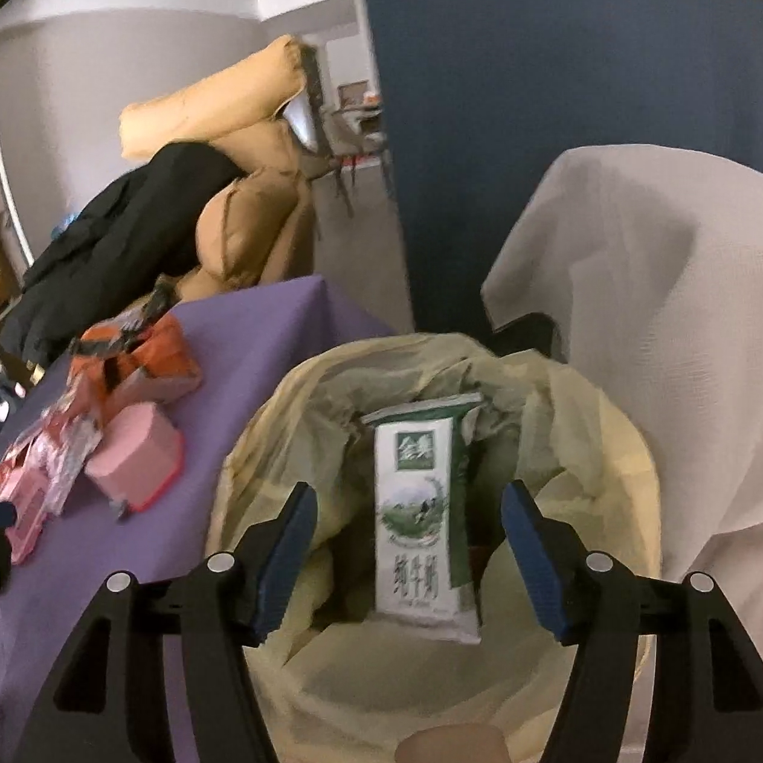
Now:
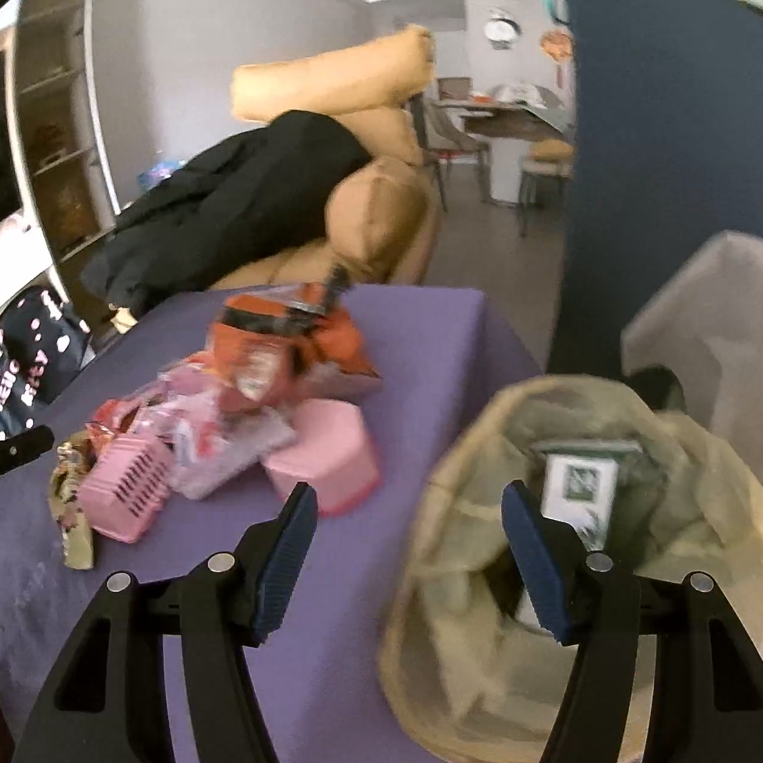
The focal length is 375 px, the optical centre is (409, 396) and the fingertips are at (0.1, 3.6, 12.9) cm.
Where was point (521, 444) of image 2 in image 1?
[337, 417]
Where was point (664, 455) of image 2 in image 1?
[513, 402]
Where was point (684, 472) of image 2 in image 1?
[538, 416]
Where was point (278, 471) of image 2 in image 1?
[91, 473]
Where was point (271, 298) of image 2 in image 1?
[114, 324]
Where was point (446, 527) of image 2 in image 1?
[241, 512]
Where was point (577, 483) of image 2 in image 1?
[411, 450]
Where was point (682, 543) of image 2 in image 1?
[549, 501]
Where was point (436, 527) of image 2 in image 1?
[226, 512]
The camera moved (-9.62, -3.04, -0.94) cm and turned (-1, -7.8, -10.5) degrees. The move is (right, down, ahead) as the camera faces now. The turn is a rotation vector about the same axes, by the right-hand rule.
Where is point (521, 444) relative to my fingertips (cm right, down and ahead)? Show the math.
Match in image 1: (337, 417)
Lens distortion: small
With the camera's turn undone = (337, 417) rotated by (1, 7.8, 10.5) degrees = (387, 402)
Shift in x = 387 - 521 = -134 px
Pixels from centre = 387 - 409 = -22 px
Depth = (focal length · move right - pixels from centre · move ahead) / shift = (375 · (-9.62) - (-22) · (-0.94)) / (-134) = (-3607.5 - 20.68) / (-134) = -3628.18 / (-134) = 27.1 cm
Right of the camera ≈ 8.4 cm
Down from the camera ≈ 3.6 cm
From the fingertips = (right, down, depth) - fingertips = (8.4, 3.6, 27.1) - (0.1, 3.6, 12.9) = (8.3, 0.0, 14.2) cm
Between the fingers? no
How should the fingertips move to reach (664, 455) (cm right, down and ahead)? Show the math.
Match in image 1: (513, 402)
Lens distortion: too large to triangulate
Estimated depth ≈ 23.1 cm
Right of the camera ≈ 19.2 cm
Down from the camera ≈ 4.4 cm
From the fingertips = (right, down, depth) - fingertips = (19.2, 4.4, 23.1) - (0.1, 3.6, 12.9) = (19.1, 0.8, 10.2) cm
Between the fingers? no
